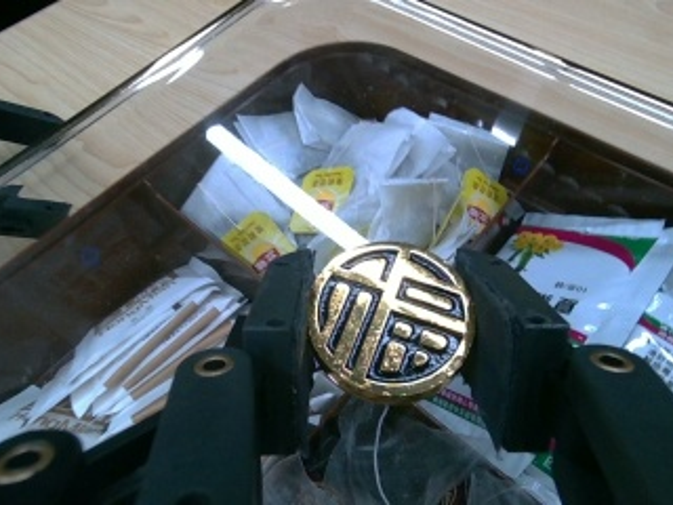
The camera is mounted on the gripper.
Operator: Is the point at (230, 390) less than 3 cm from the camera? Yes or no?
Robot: no
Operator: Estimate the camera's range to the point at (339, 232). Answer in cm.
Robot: approx. 17.8 cm
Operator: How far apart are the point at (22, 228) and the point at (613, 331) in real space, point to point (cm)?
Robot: approx. 27.3 cm
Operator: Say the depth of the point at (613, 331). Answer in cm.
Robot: approx. 14.4 cm
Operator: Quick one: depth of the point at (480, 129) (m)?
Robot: approx. 0.207 m
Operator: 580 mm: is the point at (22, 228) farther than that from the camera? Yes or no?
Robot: no
